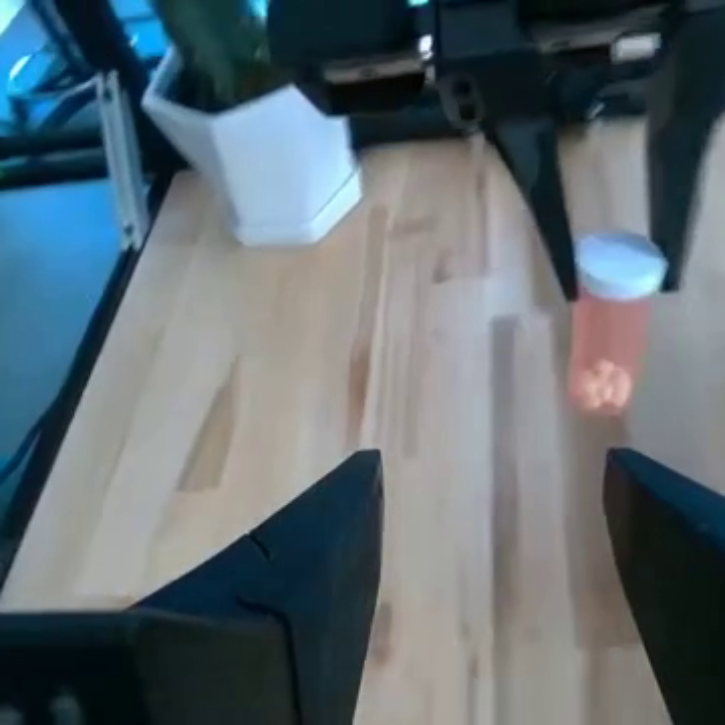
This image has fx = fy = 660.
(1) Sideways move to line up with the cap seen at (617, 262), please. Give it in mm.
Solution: 41 mm to the right.
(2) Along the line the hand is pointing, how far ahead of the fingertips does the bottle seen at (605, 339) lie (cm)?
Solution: Roughly 9.8 cm.
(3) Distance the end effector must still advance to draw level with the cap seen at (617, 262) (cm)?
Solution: Roughly 9.6 cm.
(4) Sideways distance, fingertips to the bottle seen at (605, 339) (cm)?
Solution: 4.0 cm to the right.
